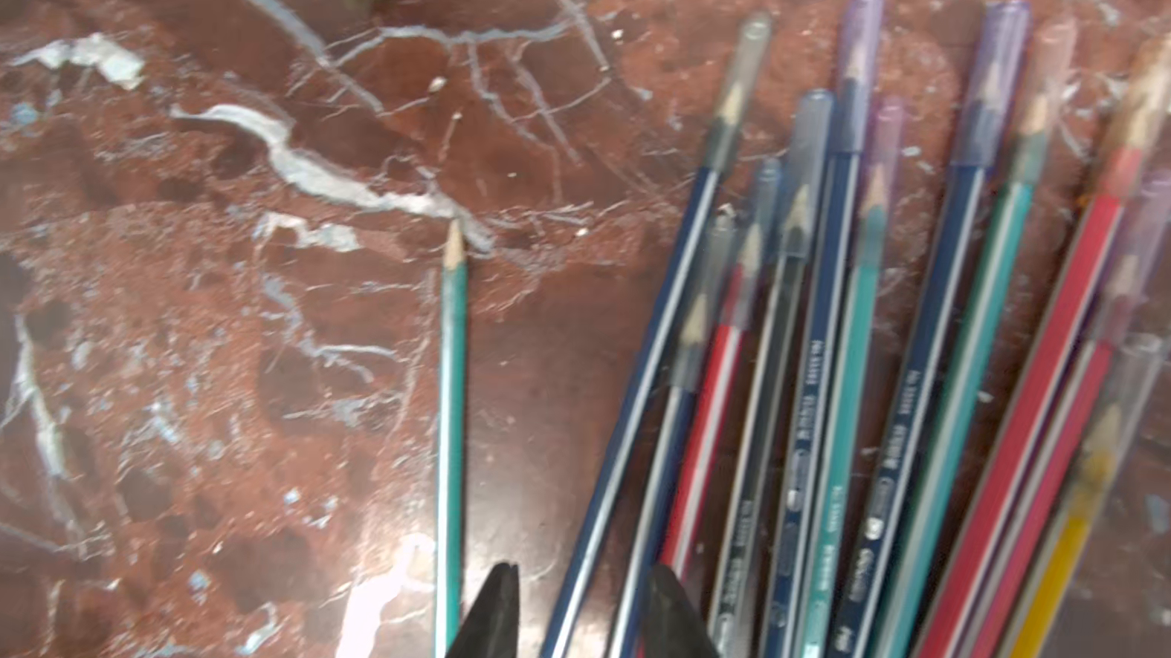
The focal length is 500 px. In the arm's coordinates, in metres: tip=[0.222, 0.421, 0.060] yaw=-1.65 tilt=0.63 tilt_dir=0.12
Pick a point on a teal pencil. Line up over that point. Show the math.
Teal pencil: pixel (456, 270)
Where the gripper would land: (603, 525)
Offset right in the image ≈ -0.045 m
Offset up in the image ≈ 0.068 m
Image right, in the arm's axes = (cos(yaw), sin(yaw)) = (cos(-1.65), sin(-1.65)) = (-0.079, -0.997)
Image up, in the arm's axes = (-sin(yaw), cos(yaw)) = (0.997, -0.079)
Move = offset right * image right + offset up * image up = -0.045 * (-0.079, -0.997) + 0.068 * (0.997, -0.079) = (0.071, 0.039) m
New position = tip + move = (0.222, 0.421) + (0.071, 0.039) = (0.293, 0.460) m
Length of the move = sqrt(0.071^2 + 0.039^2) = 0.081 m
Already lined up (within 0.02 m)? 0.081 >= 0.02, so no
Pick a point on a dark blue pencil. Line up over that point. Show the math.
Dark blue pencil: pixel (1007, 16)
Where the gripper would land: (603, 525)
Offset right in the image ≈ 0.113 m
Offset up in the image ≈ 0.130 m
Image right, in the arm's axes = (cos(yaw), sin(yaw)) = (cos(-1.65), sin(-1.65)) = (-0.079, -0.997)
Image up, in the arm's axes = (-sin(yaw), cos(yaw)) = (0.997, -0.079)
Move = offset right * image right + offset up * image up = 0.113 * (-0.079, -0.997) + 0.130 * (0.997, -0.079) = (0.121, -0.123) m
New position = tip + move = (0.222, 0.421) + (0.121, -0.123) = (0.343, 0.298) m
Length of the move = sqrt(0.121^2 + (-0.123)^2) = 0.173 m
Already lined up (within 0.02 m)? 0.173 >= 0.02, so no
